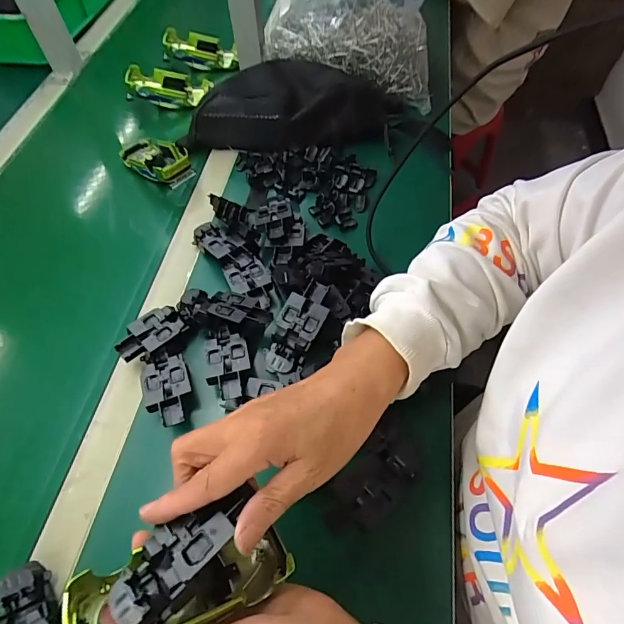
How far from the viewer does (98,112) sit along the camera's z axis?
797 millimetres

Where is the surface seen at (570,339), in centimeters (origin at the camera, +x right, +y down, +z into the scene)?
(15.2, 1.7, 24.8)

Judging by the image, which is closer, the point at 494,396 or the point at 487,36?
the point at 494,396

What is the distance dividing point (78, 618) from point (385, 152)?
59.7 centimetres

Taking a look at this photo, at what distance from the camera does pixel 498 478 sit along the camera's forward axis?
0.28 meters

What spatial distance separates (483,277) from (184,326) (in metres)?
0.29

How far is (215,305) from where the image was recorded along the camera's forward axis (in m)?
0.42

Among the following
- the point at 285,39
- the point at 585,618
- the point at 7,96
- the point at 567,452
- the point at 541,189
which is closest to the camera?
the point at 585,618

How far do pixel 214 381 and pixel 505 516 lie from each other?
259 mm

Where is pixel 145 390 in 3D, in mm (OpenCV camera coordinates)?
(-158, 75, 382)

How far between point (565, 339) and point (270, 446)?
187 mm

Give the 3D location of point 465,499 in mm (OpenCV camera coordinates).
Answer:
(127, 156, 339)

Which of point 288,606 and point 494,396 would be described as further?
point 494,396

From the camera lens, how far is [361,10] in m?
0.64

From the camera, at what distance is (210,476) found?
0.23 meters

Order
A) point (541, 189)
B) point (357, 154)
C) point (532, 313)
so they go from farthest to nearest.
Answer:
point (357, 154) > point (541, 189) > point (532, 313)

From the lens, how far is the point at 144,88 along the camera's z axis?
680 millimetres

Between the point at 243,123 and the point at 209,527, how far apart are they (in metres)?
0.51

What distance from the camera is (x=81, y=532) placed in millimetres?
334

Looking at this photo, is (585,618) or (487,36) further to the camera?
(487,36)

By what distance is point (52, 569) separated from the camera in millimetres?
316

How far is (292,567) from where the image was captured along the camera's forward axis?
26.6 cm

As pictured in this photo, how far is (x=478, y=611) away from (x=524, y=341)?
8.49 inches
